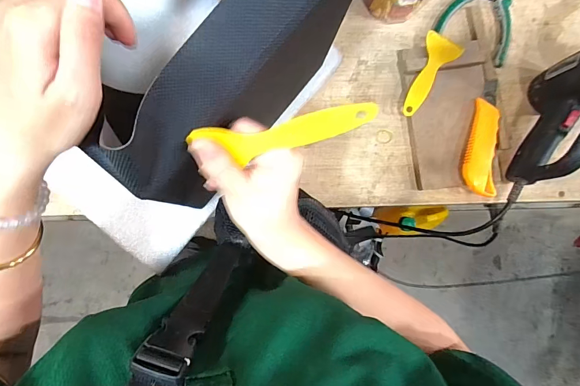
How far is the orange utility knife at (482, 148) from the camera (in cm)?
49.5
